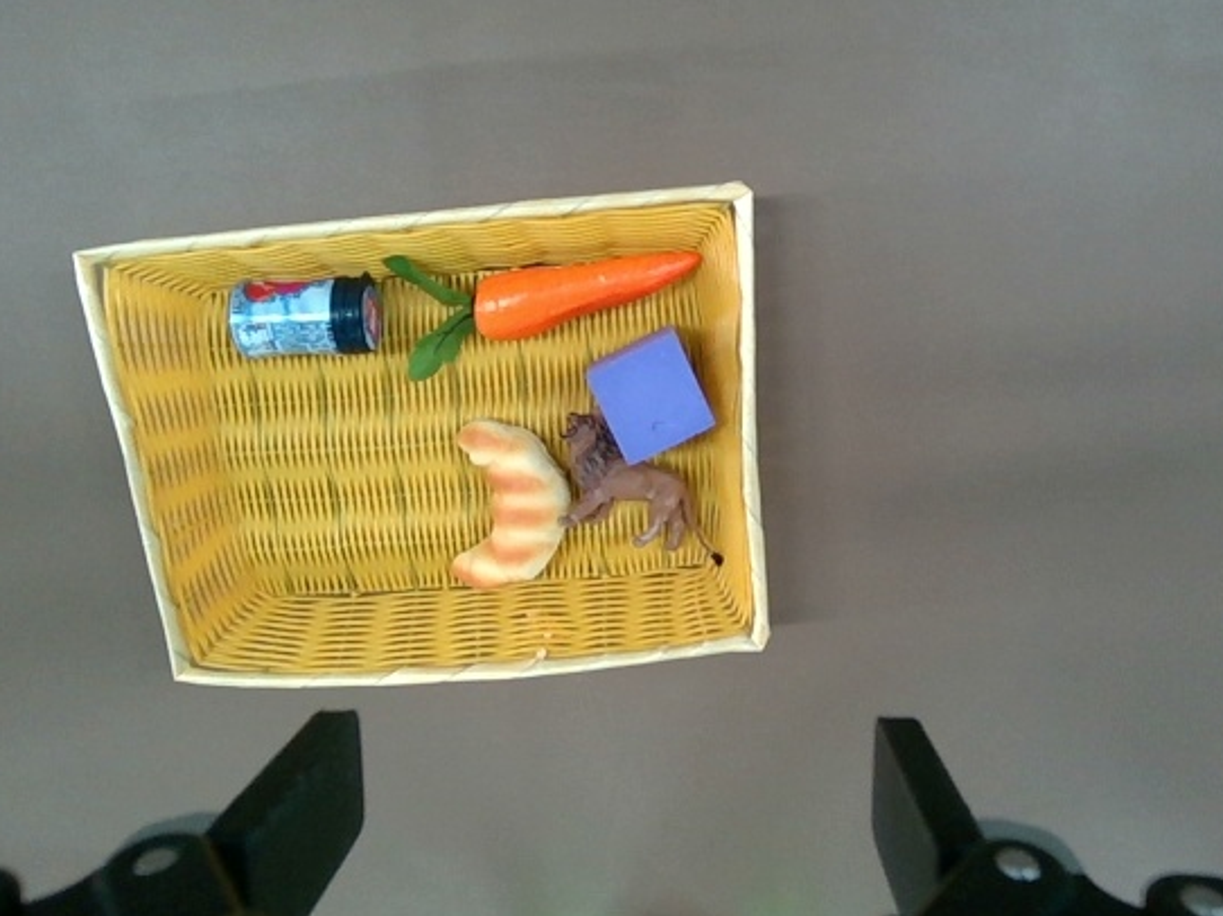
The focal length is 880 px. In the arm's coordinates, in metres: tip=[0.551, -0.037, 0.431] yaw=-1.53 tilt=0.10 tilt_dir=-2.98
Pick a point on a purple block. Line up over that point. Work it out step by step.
Purple block: at (646, 391)
Where the gripper would land: (651, 387)
Error right in the image ≈ -0.003 m
Error up in the image ≈ -0.003 m
Image right, in the arm's axes = (cos(yaw), sin(yaw)) = (cos(-1.53), sin(-1.53)) = (0.041, -0.999)
Image up, in the arm's axes = (-sin(yaw), cos(yaw)) = (0.999, 0.041)
Move = error right × image right + error up × image up = -0.003 × (0.041, -0.999) + (-0.003) × (0.999, 0.041) = (-0.003, 0.003) m
Goal = tip + move = (0.551, -0.037) + (-0.003, 0.003) = (0.548, -0.034) m
Length of the move = √((-0.003)² + 0.003²) = 0.004 m
Lined up before the move (within 0.02 m)? 0.004 < 0.02, so yes
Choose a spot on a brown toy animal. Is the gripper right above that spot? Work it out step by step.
Brown toy animal: at (605, 481)
Where the gripper would land: (651, 387)
Error right in the image ≈ -0.032 m
Error up in the image ≈ -0.066 m
Image right, in the arm's axes = (cos(yaw), sin(yaw)) = (cos(-1.53), sin(-1.53)) = (0.041, -0.999)
Image up, in the arm's axes = (-sin(yaw), cos(yaw)) = (0.999, 0.041)
Move = error right × image right + error up × image up = -0.032 × (0.041, -0.999) + (-0.066) × (0.999, 0.041) = (-0.067, 0.029) m
Goal = tip + move = (0.551, -0.037) + (-0.067, 0.029) = (0.484, -0.008) m
Length of the move = √((-0.067)² + 0.029²) = 0.073 m
Lined up (within 0.02 m)? 0.073 ≥ 0.02, so no
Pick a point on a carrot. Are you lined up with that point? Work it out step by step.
Carrot: at (522, 303)
Where the gripper would land: (651, 387)
Error right in the image ≈ -0.077 m
Error up in the image ≈ 0.050 m
Image right, in the arm's axes = (cos(yaw), sin(yaw)) = (cos(-1.53), sin(-1.53)) = (0.041, -0.999)
Image up, in the arm's axes = (-sin(yaw), cos(yaw)) = (0.999, 0.041)
Move = error right × image right + error up × image up = -0.077 × (0.041, -0.999) + 0.050 × (0.999, 0.041) = (0.047, 0.079) m
Goal = tip + move = (0.551, -0.037) + (0.047, 0.079) = (0.598, 0.042) m
Length of the move = √(0.047² + 0.079²) = 0.092 m
Lined up (within 0.02 m)? 0.092 ≥ 0.02, so no
